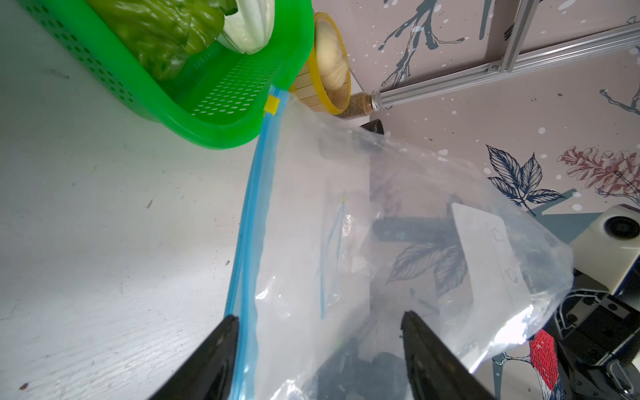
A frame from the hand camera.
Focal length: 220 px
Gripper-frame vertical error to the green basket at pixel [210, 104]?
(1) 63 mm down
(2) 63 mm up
2
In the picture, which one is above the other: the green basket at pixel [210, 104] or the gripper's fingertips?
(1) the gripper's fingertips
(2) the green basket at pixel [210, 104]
2
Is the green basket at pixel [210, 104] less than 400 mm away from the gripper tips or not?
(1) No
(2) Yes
2
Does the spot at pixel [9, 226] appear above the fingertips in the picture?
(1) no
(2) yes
2
